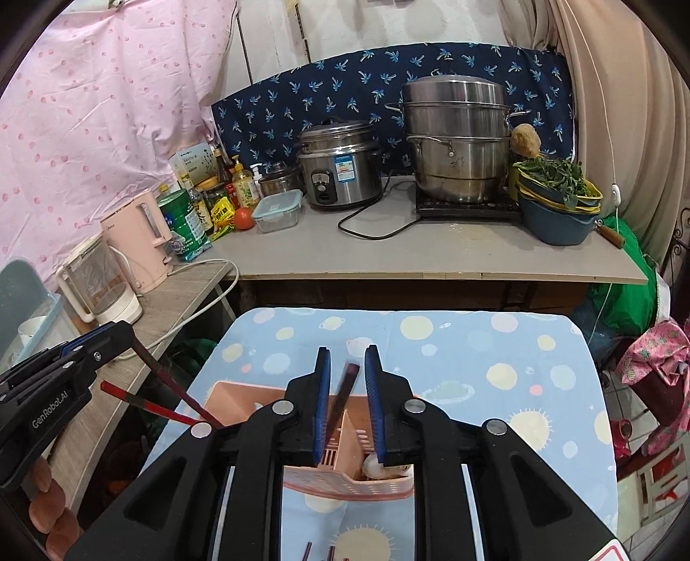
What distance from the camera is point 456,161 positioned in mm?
528

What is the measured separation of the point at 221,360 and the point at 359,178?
0.60 m

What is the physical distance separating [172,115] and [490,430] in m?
1.18

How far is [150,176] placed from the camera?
2.259 ft

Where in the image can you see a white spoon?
[374,468]

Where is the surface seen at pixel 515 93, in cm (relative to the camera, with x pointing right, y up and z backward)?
(58.7, 68.6, -59.8)

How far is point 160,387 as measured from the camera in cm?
50.5

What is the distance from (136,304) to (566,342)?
2.869 feet

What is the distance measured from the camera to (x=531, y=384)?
0.958 ft

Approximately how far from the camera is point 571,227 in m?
0.43

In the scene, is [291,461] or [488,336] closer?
[291,461]

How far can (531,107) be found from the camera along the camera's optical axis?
0.58 meters

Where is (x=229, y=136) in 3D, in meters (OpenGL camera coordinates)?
(-0.524, 0.687, -0.968)

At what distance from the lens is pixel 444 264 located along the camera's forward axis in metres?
0.50

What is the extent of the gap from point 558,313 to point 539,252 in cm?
25.4

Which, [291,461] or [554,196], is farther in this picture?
[554,196]

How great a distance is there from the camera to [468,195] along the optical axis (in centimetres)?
58.6

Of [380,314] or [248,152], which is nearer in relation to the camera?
[380,314]
